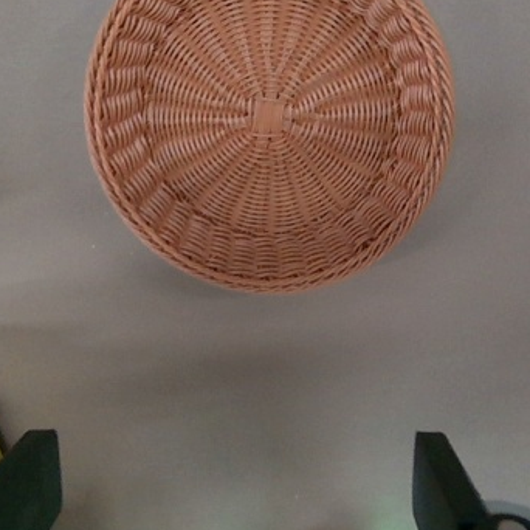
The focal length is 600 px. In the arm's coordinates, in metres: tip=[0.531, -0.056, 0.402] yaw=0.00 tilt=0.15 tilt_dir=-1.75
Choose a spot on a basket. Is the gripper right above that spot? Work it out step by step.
Basket: at (270, 92)
Spot straight below the gripper: (281, 171)
Gap right in the picture ≈ -0.009 m
Gap up in the picture ≈ 0.068 m
Picture right, in the arm's axes = (cos(yaw), sin(yaw)) = (cos(0.00), sin(0.00)) = (1.000, 0.000)
Picture up, in the arm's axes = (-sin(yaw), cos(yaw)) = (0.000, 1.000)
Move = gap right × picture right + gap up × picture up = -0.009 × (1.000, 0.000) + 0.068 × (0.000, 1.000) = (-0.009, 0.068) m
New position = tip + move = (0.531, -0.056) + (-0.009, 0.068) = (0.522, 0.012) m
Distance to move = √((-0.009)² + 0.068²) = 0.069 m
Lined up (within 0.02 m)? 0.069 ≥ 0.02, so no
